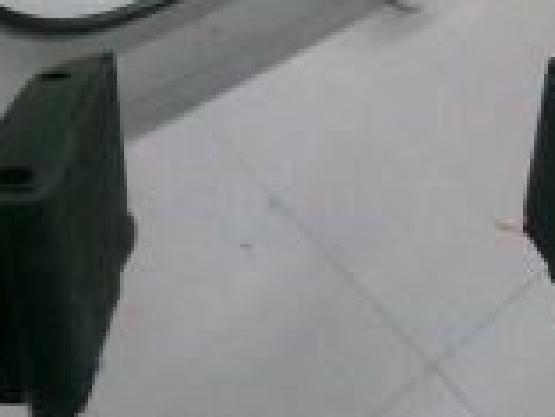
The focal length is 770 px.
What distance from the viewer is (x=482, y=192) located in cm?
18.5

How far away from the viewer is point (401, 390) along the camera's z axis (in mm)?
155

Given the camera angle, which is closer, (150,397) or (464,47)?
(150,397)

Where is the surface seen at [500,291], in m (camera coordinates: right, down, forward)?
(0.049, 0.018, 0.170)

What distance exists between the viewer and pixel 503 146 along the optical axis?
0.194 m

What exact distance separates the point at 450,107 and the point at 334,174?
0.040 meters

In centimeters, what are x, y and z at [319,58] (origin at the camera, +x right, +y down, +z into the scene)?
(1.1, -4.0, 20.4)

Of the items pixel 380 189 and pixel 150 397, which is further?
pixel 380 189

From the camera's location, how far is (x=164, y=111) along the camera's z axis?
188 mm

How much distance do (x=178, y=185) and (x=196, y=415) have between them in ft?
0.177

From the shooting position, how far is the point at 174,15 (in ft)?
0.682

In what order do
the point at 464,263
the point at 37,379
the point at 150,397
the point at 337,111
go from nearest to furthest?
the point at 37,379 < the point at 150,397 < the point at 464,263 < the point at 337,111

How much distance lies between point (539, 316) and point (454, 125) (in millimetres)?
54

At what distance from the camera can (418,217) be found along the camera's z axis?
179 mm

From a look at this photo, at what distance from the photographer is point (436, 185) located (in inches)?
7.29

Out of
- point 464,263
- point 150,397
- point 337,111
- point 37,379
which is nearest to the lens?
point 37,379

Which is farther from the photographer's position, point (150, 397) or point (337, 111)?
point (337, 111)

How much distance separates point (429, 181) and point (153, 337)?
2.98 inches

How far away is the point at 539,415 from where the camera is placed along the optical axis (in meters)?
0.155

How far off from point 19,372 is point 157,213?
86mm

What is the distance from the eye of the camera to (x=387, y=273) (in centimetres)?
17.0

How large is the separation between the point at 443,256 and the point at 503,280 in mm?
14

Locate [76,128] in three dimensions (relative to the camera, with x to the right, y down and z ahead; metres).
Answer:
(-0.024, -0.010, 0.092)
